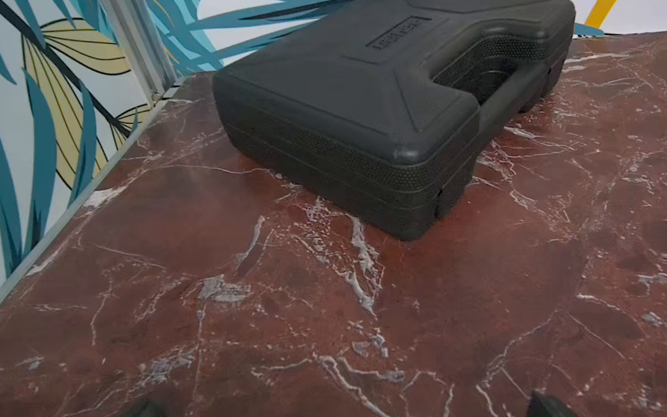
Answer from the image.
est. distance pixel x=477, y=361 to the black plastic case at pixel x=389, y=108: 129 mm
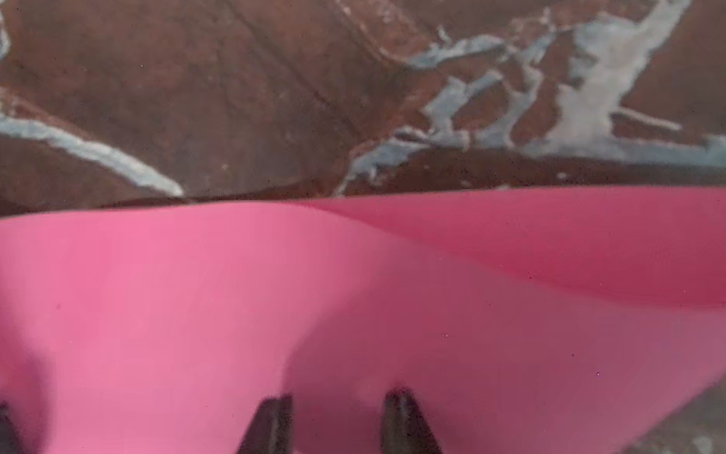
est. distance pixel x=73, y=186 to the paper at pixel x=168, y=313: 29 mm
